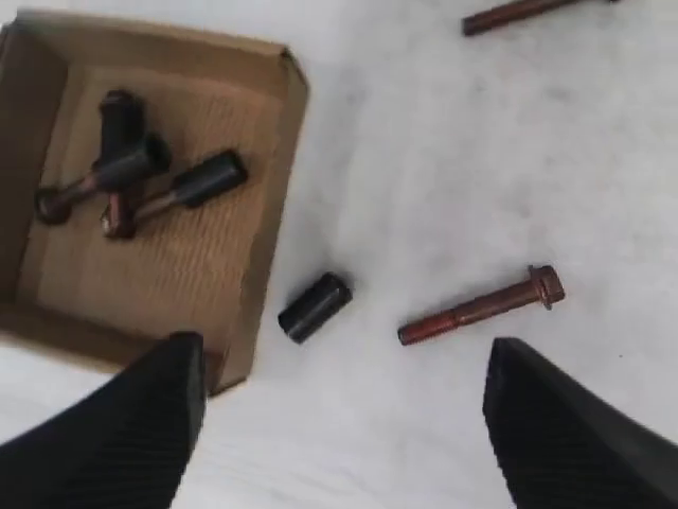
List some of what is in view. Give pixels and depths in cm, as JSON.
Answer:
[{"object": "loose sleeve", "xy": [315, 305], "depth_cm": 24.5}]

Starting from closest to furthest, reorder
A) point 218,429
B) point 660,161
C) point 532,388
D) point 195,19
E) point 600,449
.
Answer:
point 600,449 < point 532,388 < point 660,161 < point 218,429 < point 195,19

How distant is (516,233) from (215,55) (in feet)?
0.538

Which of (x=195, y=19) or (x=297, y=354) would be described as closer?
(x=297, y=354)

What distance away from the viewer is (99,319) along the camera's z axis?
28.3 cm

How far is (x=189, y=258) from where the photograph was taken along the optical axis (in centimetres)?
27.6

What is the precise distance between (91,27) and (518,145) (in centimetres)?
21.3

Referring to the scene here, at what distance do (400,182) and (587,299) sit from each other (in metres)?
0.099

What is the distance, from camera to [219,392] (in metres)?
0.239

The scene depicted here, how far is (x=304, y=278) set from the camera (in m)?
0.263

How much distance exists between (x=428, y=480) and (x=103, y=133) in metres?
0.233

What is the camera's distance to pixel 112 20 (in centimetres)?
25.4

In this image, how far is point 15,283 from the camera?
297 millimetres

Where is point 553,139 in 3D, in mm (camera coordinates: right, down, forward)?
(99, -43, 245)

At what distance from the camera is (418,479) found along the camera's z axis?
0.791 ft

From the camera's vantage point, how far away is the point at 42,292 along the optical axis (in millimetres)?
293

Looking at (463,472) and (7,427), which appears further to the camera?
(7,427)

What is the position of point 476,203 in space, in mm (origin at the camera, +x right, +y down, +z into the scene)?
(65, -14, 249)
